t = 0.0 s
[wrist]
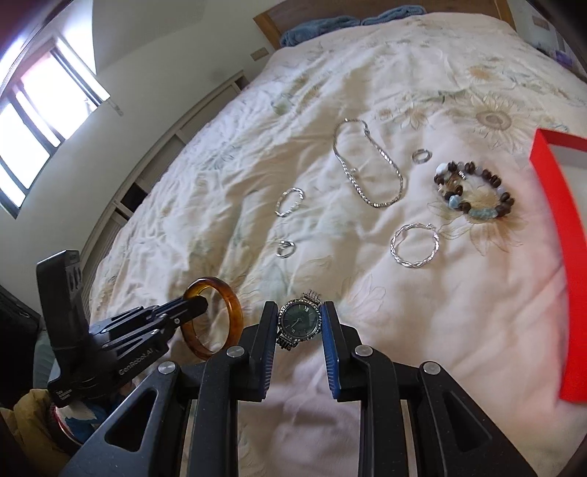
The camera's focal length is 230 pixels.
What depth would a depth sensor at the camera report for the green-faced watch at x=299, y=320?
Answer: Depth: 4.6 in.
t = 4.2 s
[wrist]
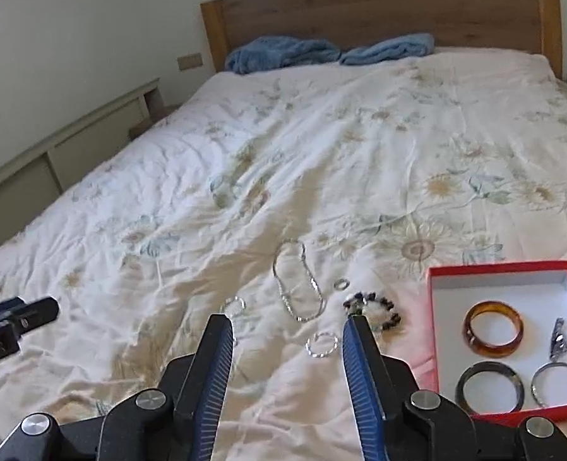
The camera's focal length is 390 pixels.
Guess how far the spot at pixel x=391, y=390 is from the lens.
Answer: Around 3.3 in.
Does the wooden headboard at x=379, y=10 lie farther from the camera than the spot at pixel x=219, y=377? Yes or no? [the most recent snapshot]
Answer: Yes.
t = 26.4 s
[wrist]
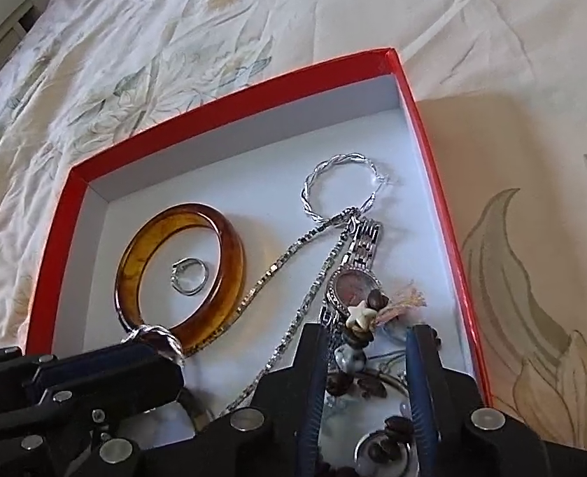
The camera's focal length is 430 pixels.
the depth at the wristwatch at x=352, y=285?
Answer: It's roughly 6.7 in from the lens.
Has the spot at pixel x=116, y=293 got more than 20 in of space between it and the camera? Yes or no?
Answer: No.
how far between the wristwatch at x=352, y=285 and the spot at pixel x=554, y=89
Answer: About 5.1 in.
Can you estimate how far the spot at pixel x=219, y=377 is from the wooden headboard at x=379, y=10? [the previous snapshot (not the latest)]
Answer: 76.2 in or so.
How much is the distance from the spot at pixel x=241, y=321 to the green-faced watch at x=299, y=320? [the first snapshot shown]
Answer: Somewhere around 3.0 in.
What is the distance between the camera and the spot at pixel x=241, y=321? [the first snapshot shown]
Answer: Roughly 6.8 in from the viewpoint.
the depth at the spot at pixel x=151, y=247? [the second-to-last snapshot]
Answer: About 26.6 in.
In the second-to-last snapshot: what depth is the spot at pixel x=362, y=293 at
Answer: Around 19.5 in.
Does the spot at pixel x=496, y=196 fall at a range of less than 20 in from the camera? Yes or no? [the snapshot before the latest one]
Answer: No.
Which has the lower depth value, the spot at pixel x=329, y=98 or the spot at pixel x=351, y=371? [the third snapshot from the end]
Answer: The spot at pixel x=351, y=371 is in front.
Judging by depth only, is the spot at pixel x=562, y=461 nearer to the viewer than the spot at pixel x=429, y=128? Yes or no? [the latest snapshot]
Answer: Yes.
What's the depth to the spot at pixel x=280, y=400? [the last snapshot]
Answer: It's 3.5 in away.
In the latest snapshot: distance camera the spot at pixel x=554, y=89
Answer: 6.5 in from the camera.
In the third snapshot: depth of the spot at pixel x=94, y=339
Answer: About 8.7 in.
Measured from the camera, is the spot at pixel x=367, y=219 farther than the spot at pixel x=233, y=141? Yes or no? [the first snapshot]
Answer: No.
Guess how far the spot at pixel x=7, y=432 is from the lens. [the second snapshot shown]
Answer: The depth is 14.5 in.
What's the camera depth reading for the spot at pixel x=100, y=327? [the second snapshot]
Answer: 20.4 in from the camera.
